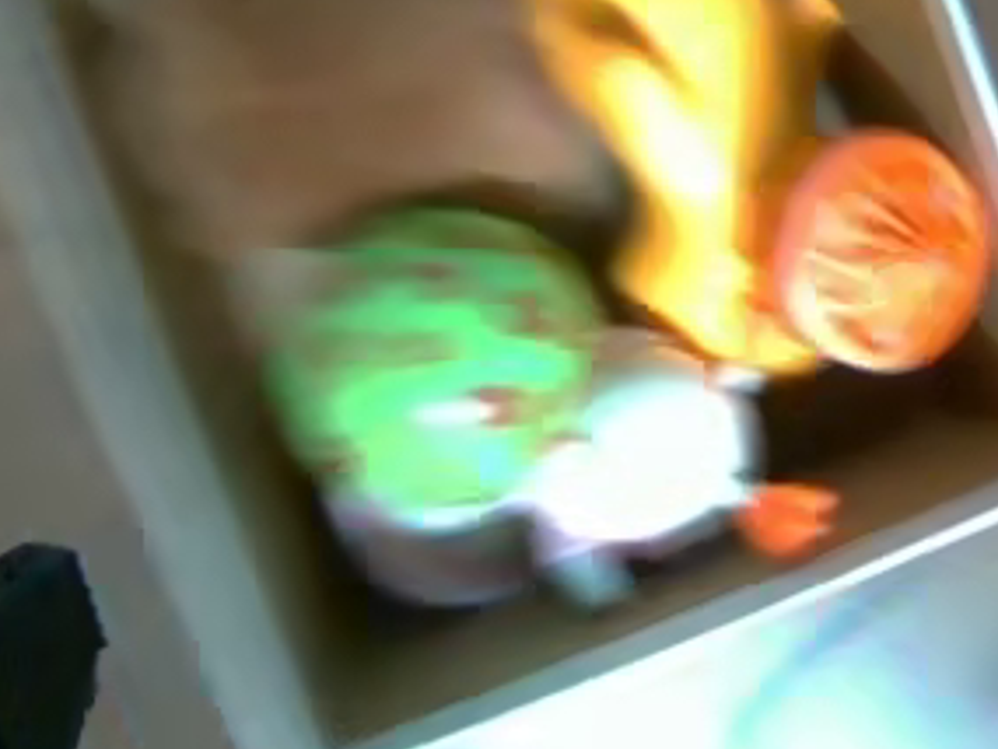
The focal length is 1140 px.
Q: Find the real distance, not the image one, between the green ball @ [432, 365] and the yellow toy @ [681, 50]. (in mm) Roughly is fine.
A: About 94 mm.
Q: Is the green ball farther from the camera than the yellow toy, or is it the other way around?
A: The yellow toy.
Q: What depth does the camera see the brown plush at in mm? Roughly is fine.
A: About 246 mm.
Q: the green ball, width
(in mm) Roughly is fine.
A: About 56 mm.
